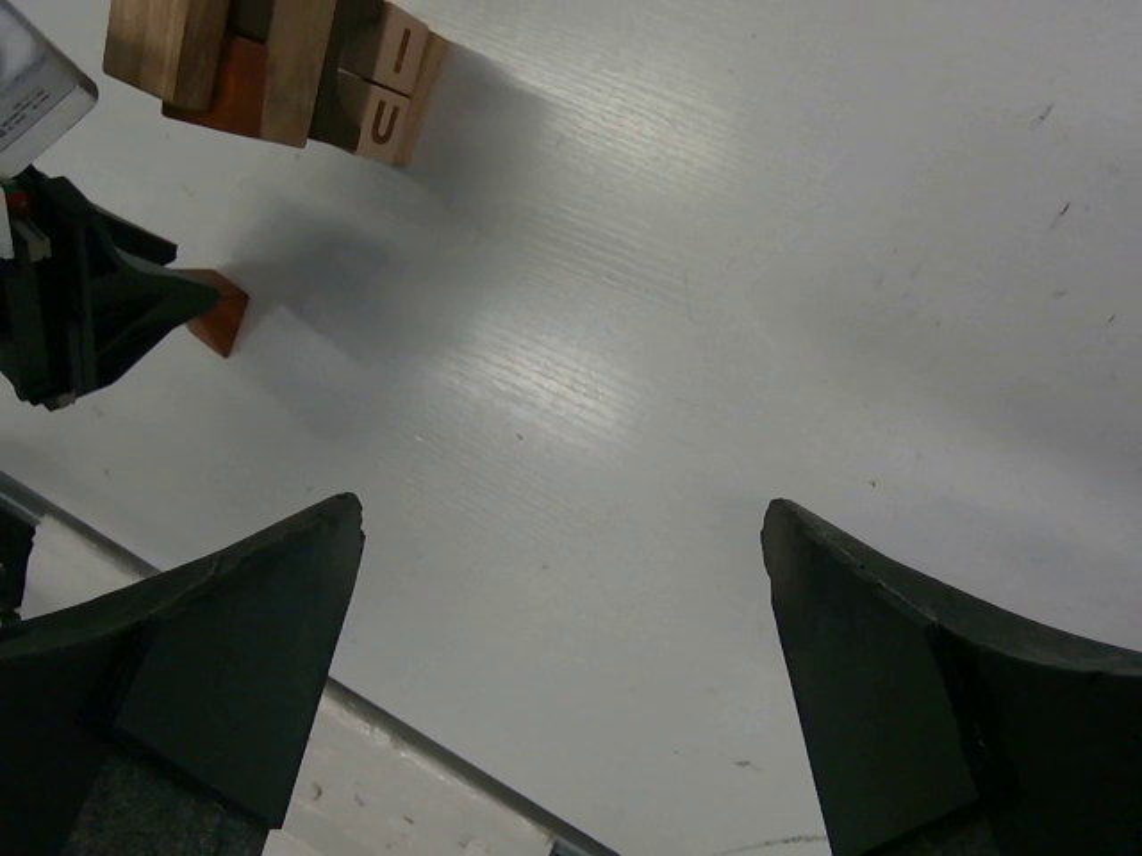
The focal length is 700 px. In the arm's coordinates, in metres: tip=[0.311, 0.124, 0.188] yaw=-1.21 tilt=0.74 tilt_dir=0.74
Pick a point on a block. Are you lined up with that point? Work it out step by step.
Block: at (165, 43)
Where the gripper would land if lowered vertically: (708, 392)
Gap right in the picture ≈ -0.145 m
Gap up in the picture ≈ 0.120 m
Picture right, in the arm's axes = (cos(yaw), sin(yaw)) = (cos(-1.21), sin(-1.21)) = (0.353, -0.936)
Picture up, in the arm's axes = (-sin(yaw), cos(yaw)) = (0.936, 0.353)
Move = gap right × picture right + gap up × picture up = -0.145 × (0.353, -0.936) + 0.120 × (0.936, 0.353) = (0.061, 0.178) m
New position = tip + move = (0.311, 0.124) + (0.061, 0.178) = (0.372, 0.302) m
Length of the move = √(0.061² + 0.178²) = 0.188 m
Lined up (within 0.02 m)? 0.188 ≥ 0.02, so no
